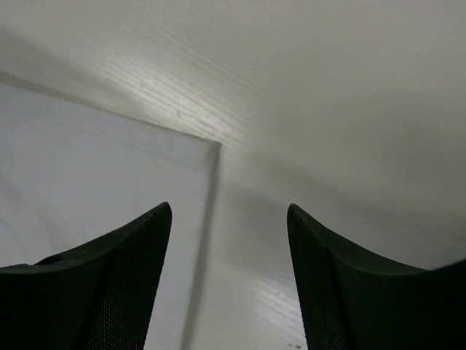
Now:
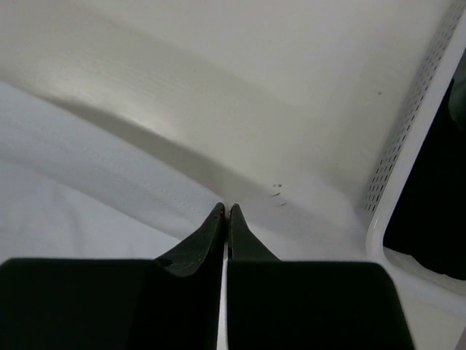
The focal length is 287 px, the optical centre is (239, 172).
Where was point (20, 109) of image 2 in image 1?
out of view
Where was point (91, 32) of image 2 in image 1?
[56, 117]
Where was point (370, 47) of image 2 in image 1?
out of view
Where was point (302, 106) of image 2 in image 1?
hidden
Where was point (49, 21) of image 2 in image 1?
[9, 101]
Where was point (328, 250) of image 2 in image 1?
out of view
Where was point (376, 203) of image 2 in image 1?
out of view
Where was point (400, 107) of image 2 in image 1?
out of view
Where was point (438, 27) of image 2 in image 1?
out of view
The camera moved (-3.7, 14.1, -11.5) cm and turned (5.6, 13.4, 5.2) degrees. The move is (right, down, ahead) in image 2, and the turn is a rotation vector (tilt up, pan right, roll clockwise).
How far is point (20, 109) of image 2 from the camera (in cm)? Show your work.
Match in image 1: out of view, so can't triangulate
Depth by eye ~ 29.5 cm
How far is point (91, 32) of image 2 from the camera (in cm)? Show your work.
Match in image 1: (56, 117)
Lens distortion: small
Without the rotation = (56, 117) rotated by (-5.6, -13.4, -5.2) degrees = (-58, 161)
Parallax in x = -58 - 91 = -149 px
Pixels from centre = -58 - 239 = -297 px
Depth = (focal length * move right - pixels from centre * move ahead) / parallax = (287 * (-3.7) - (-297) * (-11.5)) / (-149) = (-1061.9 - 3415.5) / (-149) = -4477.4 / (-149) = 30.0 cm
